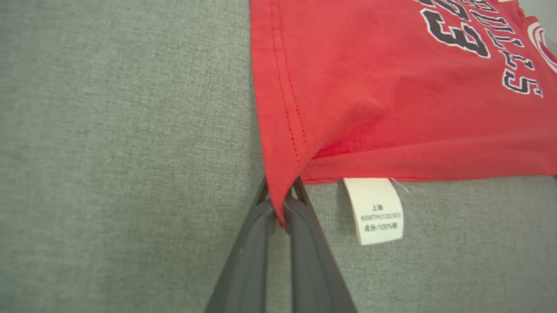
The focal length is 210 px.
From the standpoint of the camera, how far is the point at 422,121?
125 millimetres

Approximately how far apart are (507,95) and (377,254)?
16.6cm

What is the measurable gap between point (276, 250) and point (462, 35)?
0.23 metres

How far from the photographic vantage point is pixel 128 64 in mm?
93

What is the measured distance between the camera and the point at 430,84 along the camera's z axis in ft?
0.44

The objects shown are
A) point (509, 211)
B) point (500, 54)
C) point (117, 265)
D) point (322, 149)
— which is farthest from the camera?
point (500, 54)

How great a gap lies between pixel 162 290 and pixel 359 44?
161 millimetres

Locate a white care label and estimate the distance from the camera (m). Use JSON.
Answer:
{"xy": [378, 211], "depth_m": 0.092}

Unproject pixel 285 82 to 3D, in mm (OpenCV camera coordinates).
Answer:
(5, -34, 106)

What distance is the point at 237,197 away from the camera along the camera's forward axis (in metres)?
0.09

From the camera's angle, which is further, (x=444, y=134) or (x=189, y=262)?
(x=444, y=134)

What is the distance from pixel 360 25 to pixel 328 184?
4.28 inches

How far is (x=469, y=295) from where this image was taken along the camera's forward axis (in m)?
0.11

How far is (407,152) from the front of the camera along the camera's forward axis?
4.48 inches

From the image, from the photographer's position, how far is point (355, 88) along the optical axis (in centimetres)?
11.5

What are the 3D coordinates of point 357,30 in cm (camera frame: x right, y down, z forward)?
(5.3, -7.7, 13.4)

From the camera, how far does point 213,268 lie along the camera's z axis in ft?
0.27

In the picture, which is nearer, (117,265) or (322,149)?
(117,265)
